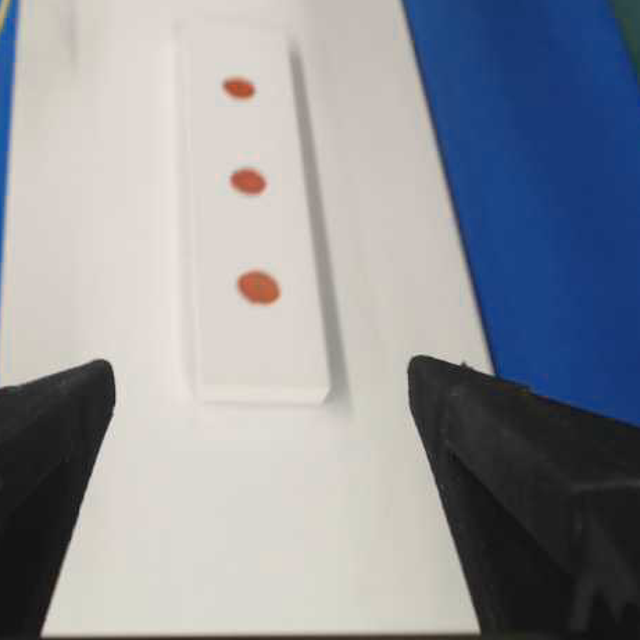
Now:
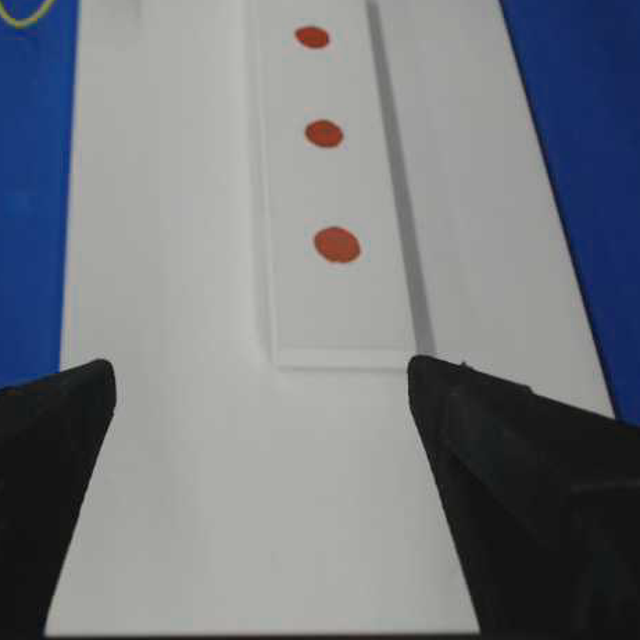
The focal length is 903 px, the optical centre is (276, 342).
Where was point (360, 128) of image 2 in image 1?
[282, 177]
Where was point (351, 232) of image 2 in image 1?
[273, 275]
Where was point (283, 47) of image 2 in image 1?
[212, 97]
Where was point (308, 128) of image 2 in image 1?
[234, 175]
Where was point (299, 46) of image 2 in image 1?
[226, 97]
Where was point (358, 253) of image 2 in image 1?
[279, 295]
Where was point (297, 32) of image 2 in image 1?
[225, 84]
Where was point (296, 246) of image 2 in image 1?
[219, 288]
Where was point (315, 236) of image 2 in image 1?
[238, 279]
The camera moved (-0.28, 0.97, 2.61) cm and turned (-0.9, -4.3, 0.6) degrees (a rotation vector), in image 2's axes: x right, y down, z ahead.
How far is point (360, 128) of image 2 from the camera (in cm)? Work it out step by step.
In image 1: (282, 177)
Lens distortion: small
Without the rotation = (282, 177) rotated by (0.9, 4.3, -0.6) degrees = (348, 161)
Shift in y = 161 - 128 = 33 px
Pixels from centre = 161 - 342 = -181 px
Depth = (focal length * move down - pixels from centre * move ahead) / shift = (903 * 0.97 - (-181) * 2.61) / 33 = (875.91 - (-472.41)) / 33 = 1348.32 / 33 = 40.9 cm
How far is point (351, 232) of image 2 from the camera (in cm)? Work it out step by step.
In image 1: (273, 275)
Lens distortion: small
Without the rotation = (273, 275) rotated by (0.9, 4.3, -0.6) degrees = (340, 260)
Shift in y = 260 - 232 = 28 px
Pixels from centre = 260 - 342 = -82 px
Depth = (focal length * move down - pixels from centre * move ahead) / shift = (903 * 0.97 - (-82) * 2.61) / 28 = (875.91 - (-214.02)) / 28 = 1089.93 / 28 = 38.9 cm
